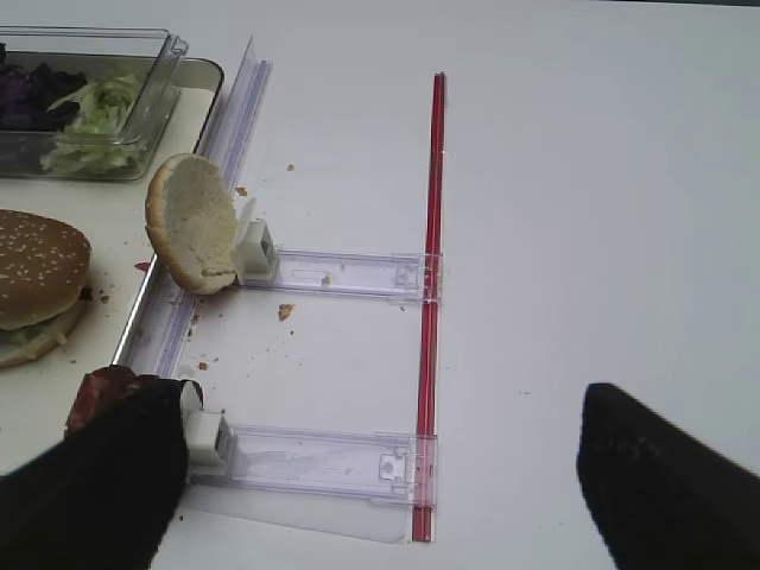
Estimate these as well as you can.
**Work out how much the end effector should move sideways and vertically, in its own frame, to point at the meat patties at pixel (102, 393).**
13.5 cm to the left, then 8.7 cm down.

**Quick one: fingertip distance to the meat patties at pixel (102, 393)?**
21.4 cm.

